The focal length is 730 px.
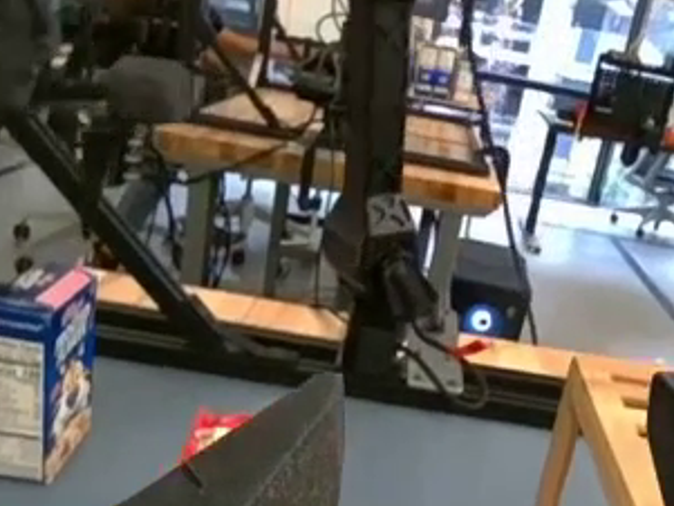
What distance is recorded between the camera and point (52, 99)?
1.482ft

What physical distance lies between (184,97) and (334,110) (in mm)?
1366

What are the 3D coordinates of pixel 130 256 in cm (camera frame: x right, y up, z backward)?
(-16.7, -0.4, -63.6)

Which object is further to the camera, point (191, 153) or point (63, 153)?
point (191, 153)

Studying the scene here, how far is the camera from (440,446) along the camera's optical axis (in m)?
0.587

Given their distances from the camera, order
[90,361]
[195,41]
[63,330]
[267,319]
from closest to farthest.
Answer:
[63,330] → [90,361] → [267,319] → [195,41]

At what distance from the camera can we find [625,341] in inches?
115.45

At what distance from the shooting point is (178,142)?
1.676 m

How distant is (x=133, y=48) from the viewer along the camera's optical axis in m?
1.886

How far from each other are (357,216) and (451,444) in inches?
8.01

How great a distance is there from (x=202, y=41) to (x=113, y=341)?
1343 mm

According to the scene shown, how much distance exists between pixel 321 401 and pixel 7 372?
0.423 metres

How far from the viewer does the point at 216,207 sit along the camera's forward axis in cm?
176.1

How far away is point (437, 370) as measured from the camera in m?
0.652

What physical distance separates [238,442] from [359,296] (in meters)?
0.546

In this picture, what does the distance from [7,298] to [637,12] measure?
4371mm

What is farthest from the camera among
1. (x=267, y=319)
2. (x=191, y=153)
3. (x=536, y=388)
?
(x=191, y=153)

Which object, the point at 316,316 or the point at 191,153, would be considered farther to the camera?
the point at 191,153

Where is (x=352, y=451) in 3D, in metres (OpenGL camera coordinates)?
(0.013, -0.154, -0.567)

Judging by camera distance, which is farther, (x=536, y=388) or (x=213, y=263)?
(x=213, y=263)

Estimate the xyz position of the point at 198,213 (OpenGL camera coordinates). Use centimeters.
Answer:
(-30.8, 8.7, -173.8)

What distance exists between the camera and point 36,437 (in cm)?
47.9

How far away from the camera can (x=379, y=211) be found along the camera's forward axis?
597 mm
